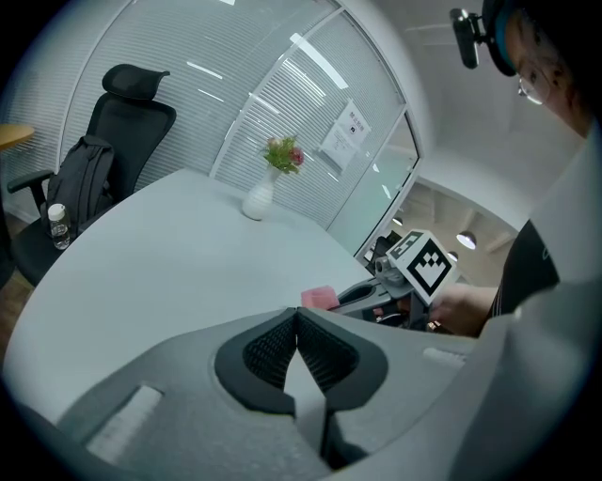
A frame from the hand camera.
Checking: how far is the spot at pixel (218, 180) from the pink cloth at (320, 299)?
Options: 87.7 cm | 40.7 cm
87.7 cm
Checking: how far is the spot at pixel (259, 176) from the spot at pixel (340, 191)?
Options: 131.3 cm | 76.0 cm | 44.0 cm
76.0 cm
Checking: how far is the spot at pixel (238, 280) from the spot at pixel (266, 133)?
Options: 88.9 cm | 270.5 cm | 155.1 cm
88.9 cm
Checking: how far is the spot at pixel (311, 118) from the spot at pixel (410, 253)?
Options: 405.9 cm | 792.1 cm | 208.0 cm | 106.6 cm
106.6 cm
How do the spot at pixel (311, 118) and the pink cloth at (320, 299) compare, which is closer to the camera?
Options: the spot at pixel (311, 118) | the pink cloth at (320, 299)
the pink cloth at (320, 299)
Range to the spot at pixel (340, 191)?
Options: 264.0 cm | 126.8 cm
126.8 cm
